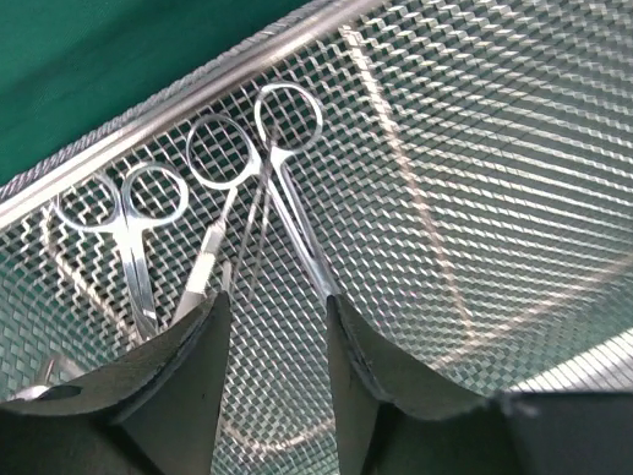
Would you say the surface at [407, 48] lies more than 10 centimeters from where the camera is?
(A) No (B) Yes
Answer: B
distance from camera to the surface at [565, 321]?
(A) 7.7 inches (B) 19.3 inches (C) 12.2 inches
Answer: C
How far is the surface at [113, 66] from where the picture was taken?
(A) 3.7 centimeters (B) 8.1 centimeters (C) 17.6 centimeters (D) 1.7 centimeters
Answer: C
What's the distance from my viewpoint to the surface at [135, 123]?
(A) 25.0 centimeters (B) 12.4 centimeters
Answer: B
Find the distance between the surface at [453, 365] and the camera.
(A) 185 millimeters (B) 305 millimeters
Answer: B
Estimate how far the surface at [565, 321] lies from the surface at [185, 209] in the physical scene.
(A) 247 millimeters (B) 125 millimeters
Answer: A
